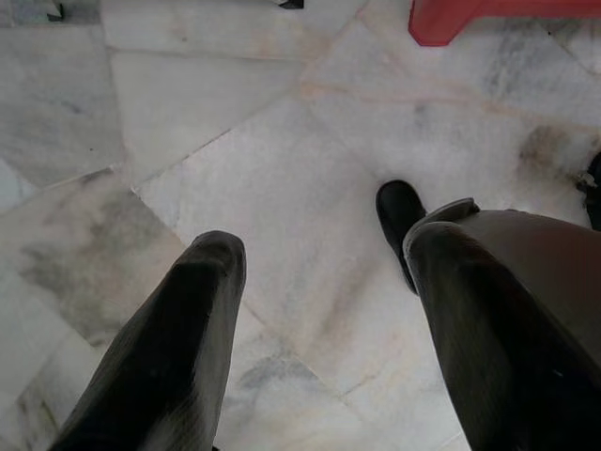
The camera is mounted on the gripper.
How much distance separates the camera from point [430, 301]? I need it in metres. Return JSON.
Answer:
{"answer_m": 0.091}
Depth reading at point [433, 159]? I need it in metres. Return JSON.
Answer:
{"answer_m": 0.607}
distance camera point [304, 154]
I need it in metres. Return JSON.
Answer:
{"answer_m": 0.628}
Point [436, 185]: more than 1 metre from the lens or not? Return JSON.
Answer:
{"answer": false}
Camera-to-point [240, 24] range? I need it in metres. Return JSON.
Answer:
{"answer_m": 0.603}
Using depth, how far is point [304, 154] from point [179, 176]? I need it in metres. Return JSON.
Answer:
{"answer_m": 0.221}
